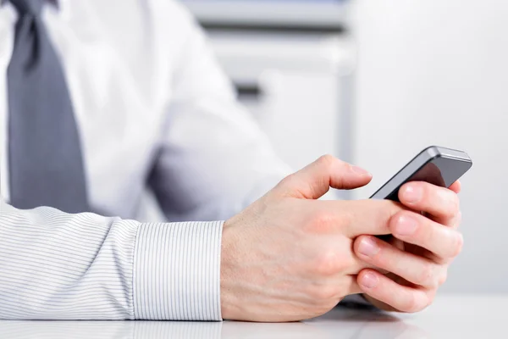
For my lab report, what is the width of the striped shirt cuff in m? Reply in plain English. It's about 0.073 meters across.
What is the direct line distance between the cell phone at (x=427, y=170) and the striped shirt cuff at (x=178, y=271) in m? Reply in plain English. roughly 0.225 meters
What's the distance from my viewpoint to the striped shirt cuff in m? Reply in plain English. The camera is 0.820 meters from the striped shirt cuff.
